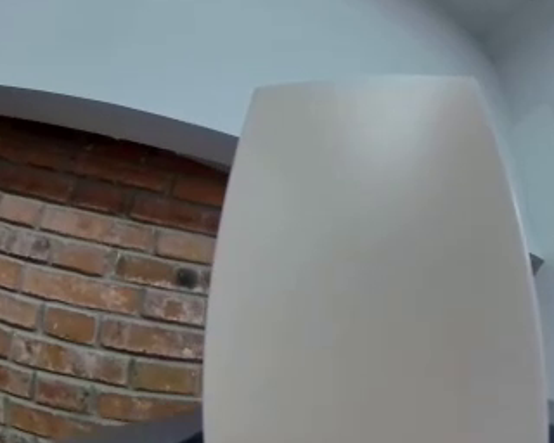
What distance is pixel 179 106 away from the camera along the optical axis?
0.465 m

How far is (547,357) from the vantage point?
507 millimetres

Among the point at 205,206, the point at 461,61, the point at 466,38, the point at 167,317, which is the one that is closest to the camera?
the point at 167,317

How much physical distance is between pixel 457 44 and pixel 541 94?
530mm

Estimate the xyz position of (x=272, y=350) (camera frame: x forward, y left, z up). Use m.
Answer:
(0.065, 0.003, -0.033)

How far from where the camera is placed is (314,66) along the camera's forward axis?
59.7cm

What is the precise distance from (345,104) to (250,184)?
44 millimetres

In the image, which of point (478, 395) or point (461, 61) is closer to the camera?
point (478, 395)

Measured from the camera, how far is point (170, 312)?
466 mm

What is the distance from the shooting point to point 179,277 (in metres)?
0.492

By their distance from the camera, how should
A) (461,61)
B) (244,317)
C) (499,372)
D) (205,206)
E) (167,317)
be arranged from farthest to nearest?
(461,61), (205,206), (167,317), (244,317), (499,372)

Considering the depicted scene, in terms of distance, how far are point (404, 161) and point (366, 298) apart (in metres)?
0.043

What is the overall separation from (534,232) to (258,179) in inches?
46.01

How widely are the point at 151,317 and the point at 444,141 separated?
1.671 feet

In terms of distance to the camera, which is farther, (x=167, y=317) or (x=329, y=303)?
(x=167, y=317)

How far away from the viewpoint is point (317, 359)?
5.9 cm

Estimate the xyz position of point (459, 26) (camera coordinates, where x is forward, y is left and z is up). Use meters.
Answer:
(1.225, -1.002, 1.322)

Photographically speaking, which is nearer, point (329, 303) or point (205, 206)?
point (329, 303)

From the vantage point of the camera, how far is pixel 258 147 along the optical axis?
9.6 cm

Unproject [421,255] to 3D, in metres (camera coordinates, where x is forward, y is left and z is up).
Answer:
(0.060, -0.037, -0.008)

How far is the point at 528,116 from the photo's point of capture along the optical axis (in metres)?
0.852

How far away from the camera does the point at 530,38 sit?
952mm
